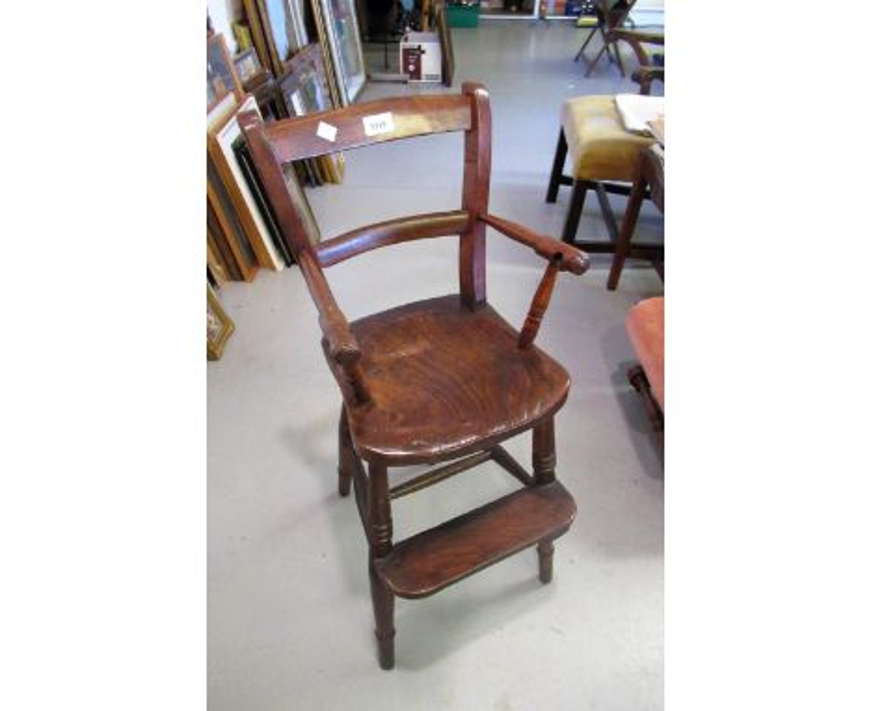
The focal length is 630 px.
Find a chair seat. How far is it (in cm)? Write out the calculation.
Pixel: (447, 382)
Edges: (348, 408), (566, 373)
Size in the image = √((566 − 348)² + (408 − 373)²) = 221 px
Actual size ≈ 35.3 cm
Distance = focal length × actual size ÷ size in the image = 630 × 35.3 ÷ 221 = 100.6 cm
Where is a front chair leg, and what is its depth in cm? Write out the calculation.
Pixel: (378, 551)
Edges: (376, 464), (386, 669)
Size in the image = √((386 − 376)² + (669 − 464)²) = 205 px
Actual size ≈ 32.8 cm
Distance = focal length × actual size ÷ size in the image = 630 × 32.8 ÷ 205 = 100.8 cm
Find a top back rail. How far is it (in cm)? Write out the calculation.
Pixel: (367, 125)
Edges: (268, 140), (469, 108)
Size in the image = √((469 − 268)² + (140 − 108)²) = 204 px
Actual size ≈ 32.4 cm
Distance = focal length × actual size ÷ size in the image = 630 × 32.4 ÷ 204 = 100.1 cm
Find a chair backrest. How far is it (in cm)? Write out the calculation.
Pixel: (373, 133)
Edges: (257, 168), (488, 185)
Size in the image = √((488 − 257)² + (185 − 168)²) = 232 px
Actual size ≈ 37.3 cm
Distance = focal length × actual size ÷ size in the image = 630 × 37.3 ÷ 232 = 101.3 cm
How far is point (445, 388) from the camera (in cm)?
99.7
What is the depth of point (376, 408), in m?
0.959
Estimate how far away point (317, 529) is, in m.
1.328
